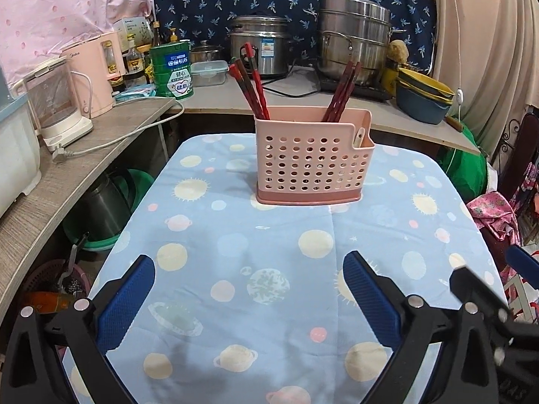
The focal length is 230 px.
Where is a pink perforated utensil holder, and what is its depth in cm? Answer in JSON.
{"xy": [312, 164], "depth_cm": 32.6}
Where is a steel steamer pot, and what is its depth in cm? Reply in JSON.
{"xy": [354, 37], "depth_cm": 57.2}
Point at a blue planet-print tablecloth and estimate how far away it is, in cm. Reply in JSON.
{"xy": [247, 281], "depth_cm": 27.4}
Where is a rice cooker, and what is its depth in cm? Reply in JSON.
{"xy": [262, 44], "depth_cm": 73.0}
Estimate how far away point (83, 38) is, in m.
0.557
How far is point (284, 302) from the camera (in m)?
0.249
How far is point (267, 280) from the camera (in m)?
0.274
